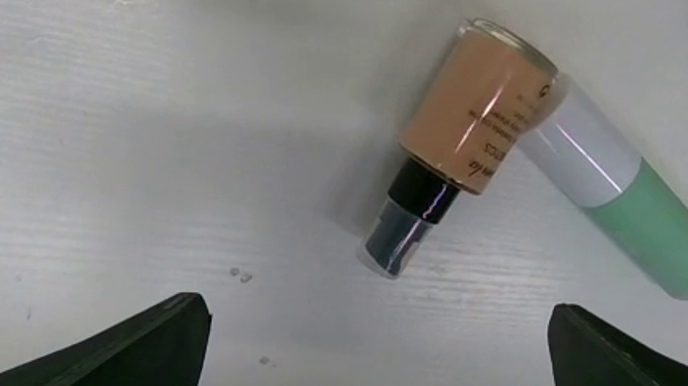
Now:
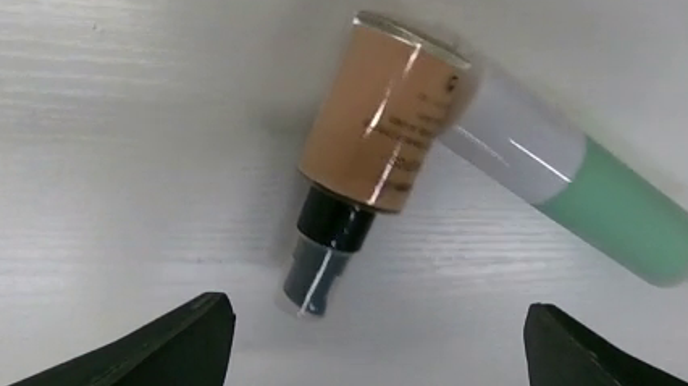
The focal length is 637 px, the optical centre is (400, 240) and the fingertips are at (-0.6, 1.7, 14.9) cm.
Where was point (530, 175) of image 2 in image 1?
[589, 181]
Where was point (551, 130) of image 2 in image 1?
[615, 145]
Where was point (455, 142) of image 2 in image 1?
[531, 144]
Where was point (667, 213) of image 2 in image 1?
out of view
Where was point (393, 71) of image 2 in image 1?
[506, 69]
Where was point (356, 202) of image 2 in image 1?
[448, 178]
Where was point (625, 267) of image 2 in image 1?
[651, 277]
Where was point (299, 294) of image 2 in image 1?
[379, 253]
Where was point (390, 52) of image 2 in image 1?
[501, 54]
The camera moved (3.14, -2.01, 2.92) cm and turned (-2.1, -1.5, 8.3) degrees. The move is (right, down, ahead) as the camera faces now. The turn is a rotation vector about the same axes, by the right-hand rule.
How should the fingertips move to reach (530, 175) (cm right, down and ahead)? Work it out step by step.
In image 1: (589, 181)
Lens distortion: small
Corrected for the turn = (589, 181) rotated by (2.1, 1.5, -8.3) degrees = (596, 129)
Parallax in x = 596 − 530 = 66 px
Pixels from centre = 596 − 400 = 196 px
Depth = (focal length × move right − pixels from centre × move ahead) / parallax = (637 × 3.14 − 196 × 2.92) / 66 = (2000.18 − 572.32) / 66 = 1427.86 / 66 = 21.6 cm
Right of the camera = (x − centre x) × depth / focal length = (530 − 400) × 21.6 / 637 = 4.4 cm
Down from the camera = (y − centre y) × depth / focal length = (175 − 240) × 21.6 / 637 = -2.2 cm
From the fingertips = (right, down, depth) − fingertips = (4.4, -2.2, 21.6) − (-0.6, 1.7, 14.9) = (5.0, -3.9, 6.7) cm
Between the fingers? no
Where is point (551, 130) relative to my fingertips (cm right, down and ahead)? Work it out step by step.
In image 1: (615, 145)
Lens distortion: small
Corrected for the turn = (615, 145) rotated by (2.1, 1.5, -8.3) degrees = (617, 88)
Parallax in x = 617 − 551 = 66 px
Pixels from centre = 617 − 400 = 217 px
Depth = (focal length × move right − pixels from centre × move ahead) / parallax = (637 × 3.14 − 217 × 2.92) / 66 = (2000.18 − 633.64) / 66 = 1366.54 / 66 = 20.7 cm
Right of the camera = (x − centre x) × depth / focal length = (551 − 400) × 20.7 / 637 = 4.9 cm
Down from the camera = (y − centre y) × depth / focal length = (130 − 240) × 20.7 / 637 = -3.6 cm
From the fingertips = (right, down, depth) − fingertips = (4.9, -3.6, 20.7) − (-0.6, 1.7, 14.9) = (5.5, -5.3, 5.8) cm
Between the fingers? no
